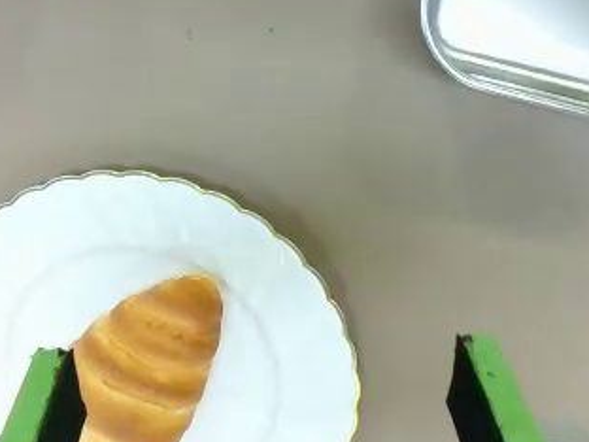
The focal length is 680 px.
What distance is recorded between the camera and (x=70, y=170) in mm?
317

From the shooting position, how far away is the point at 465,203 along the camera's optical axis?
1.037ft

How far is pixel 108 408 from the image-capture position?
29.7 cm

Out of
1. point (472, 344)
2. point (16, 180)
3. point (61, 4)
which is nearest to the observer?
point (472, 344)

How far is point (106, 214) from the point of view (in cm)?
30.9

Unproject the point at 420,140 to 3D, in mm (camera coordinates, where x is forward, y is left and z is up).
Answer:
(310, -58, 36)

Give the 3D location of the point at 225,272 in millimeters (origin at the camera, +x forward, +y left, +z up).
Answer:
(315, 32, -24)

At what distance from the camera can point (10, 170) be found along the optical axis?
31.7cm

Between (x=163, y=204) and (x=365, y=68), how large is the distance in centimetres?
11.1

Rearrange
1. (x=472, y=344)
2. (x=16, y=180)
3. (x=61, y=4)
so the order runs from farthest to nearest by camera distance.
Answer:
(x=16, y=180) → (x=61, y=4) → (x=472, y=344)

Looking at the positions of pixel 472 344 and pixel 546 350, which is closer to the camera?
pixel 472 344

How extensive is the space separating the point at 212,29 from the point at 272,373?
16.6 cm

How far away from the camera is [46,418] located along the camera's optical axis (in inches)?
4.55

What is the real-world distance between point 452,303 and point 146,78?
0.182 metres

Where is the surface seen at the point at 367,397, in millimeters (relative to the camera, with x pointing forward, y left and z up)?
(340, -38, -90)

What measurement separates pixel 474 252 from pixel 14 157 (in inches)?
9.04

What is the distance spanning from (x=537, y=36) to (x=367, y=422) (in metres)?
0.208

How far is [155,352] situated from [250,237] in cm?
6.9

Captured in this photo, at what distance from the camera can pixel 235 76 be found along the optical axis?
30.5 cm

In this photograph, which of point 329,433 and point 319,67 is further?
point 329,433

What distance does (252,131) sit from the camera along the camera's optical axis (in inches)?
12.22

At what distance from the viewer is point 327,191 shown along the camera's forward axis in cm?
31.6
